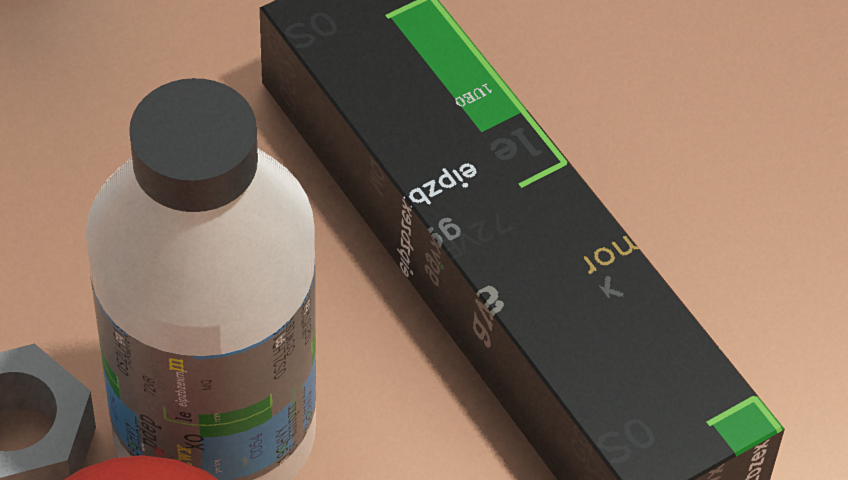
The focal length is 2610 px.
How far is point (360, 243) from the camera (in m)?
0.767
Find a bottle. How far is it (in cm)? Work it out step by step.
Pixel: (206, 291)
Endpoints: (91, 279), (314, 279)
Size in the image = 314 - 91 = 223 px
True size ≈ 5.6 cm
Depth = focal length * true size / size in the image = 2610 * 5.6 / 223 = 65.5 cm
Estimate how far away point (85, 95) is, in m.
0.794
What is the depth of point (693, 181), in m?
0.783
